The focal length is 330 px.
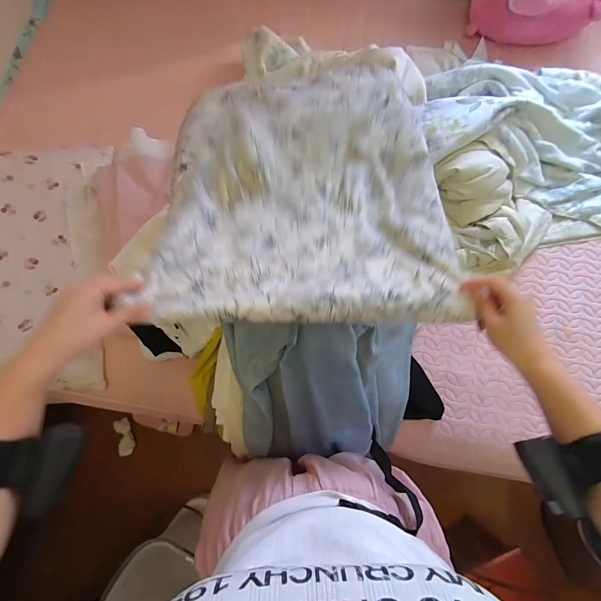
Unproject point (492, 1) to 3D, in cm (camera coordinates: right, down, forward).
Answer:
(53.8, -83.6, 93.6)

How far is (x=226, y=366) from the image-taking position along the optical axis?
2.527 ft

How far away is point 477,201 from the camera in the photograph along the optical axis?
33.70 inches

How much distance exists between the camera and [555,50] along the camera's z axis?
40.51 inches

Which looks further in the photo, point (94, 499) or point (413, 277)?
point (94, 499)

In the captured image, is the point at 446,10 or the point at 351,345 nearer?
the point at 351,345

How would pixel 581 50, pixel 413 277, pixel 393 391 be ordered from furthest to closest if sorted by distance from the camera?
pixel 581 50
pixel 393 391
pixel 413 277

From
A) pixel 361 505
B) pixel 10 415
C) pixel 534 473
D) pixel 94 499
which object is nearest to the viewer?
pixel 10 415

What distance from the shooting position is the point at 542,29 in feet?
3.147

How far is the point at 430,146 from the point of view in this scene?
832 mm

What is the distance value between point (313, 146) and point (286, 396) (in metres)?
0.487

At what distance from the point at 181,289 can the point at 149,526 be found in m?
1.080

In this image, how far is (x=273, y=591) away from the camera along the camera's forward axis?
0.643 feet

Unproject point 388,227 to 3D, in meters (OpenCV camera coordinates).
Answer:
(0.140, -0.117, 0.531)

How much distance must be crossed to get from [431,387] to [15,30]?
1.573 metres

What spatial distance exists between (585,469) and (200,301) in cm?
42.9

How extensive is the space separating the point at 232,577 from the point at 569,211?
3.710ft

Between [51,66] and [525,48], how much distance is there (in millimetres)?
1468

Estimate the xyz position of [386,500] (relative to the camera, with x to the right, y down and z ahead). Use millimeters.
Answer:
(105, 245, 403)

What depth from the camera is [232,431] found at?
0.807 metres

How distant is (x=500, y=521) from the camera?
1009 millimetres

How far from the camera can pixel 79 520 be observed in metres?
1.122

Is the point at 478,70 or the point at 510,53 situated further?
the point at 510,53
